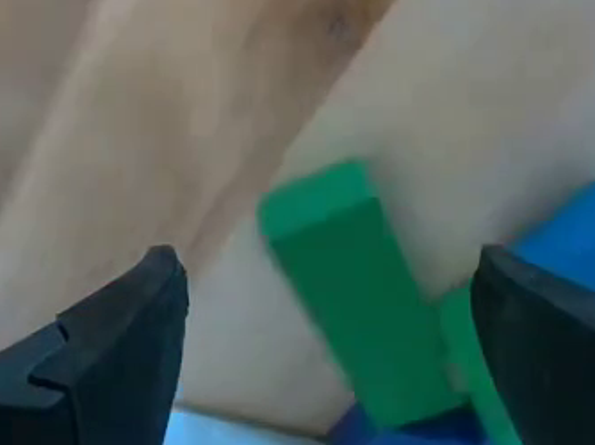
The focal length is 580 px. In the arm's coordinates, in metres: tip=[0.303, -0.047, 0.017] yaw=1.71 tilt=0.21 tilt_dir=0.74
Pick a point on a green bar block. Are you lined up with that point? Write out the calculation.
Green bar block: at (456, 319)
Going straight down, the gripper lands at: (322, 260)
Error right in the picture ≈ 0.032 m
Error up in the picture ≈ -0.024 m
Picture right, in the arm's axes = (cos(yaw), sin(yaw)) = (cos(1.71), sin(1.71)) = (-0.139, 0.990)
Picture up, in the arm's axes = (-sin(yaw), cos(yaw)) = (-0.990, -0.139)
Move = error right × picture right + error up × picture up = 0.032 × (-0.139, 0.990) + (-0.024) × (-0.990, -0.139) = (0.019, 0.035) m
Goal = tip + move = (0.303, -0.047) + (0.019, 0.035) = (0.322, -0.012) m
Length of the move = √(0.019² + 0.035²) = 0.040 m
Lined up (within 0.02 m)? 0.040 ≥ 0.02, so no
